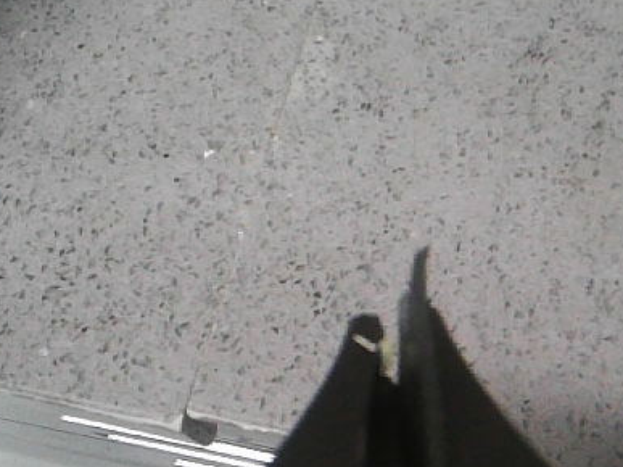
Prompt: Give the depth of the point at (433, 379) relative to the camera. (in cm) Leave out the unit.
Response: 9.3

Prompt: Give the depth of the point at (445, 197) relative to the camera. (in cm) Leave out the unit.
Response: 25.8

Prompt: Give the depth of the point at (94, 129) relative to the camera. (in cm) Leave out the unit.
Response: 28.4

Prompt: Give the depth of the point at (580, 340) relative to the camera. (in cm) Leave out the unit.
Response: 23.5

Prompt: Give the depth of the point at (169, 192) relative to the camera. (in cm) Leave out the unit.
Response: 27.1

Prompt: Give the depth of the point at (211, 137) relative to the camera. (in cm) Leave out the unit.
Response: 27.7

